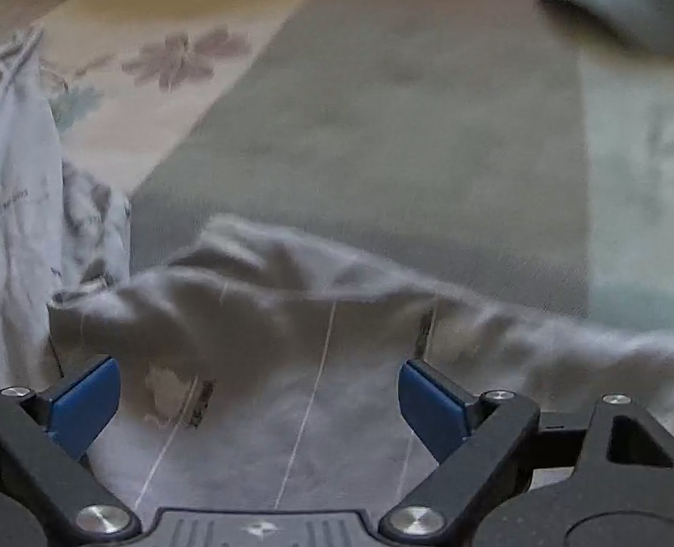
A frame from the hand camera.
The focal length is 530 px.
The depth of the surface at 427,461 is 174 mm.
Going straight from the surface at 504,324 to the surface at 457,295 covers 22 mm.
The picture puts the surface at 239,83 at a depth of 354 mm.
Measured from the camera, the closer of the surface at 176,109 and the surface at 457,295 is the surface at 457,295.
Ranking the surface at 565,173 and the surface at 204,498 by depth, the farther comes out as the surface at 565,173.
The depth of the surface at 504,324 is 196 mm.
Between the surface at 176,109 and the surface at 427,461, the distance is 281 mm.
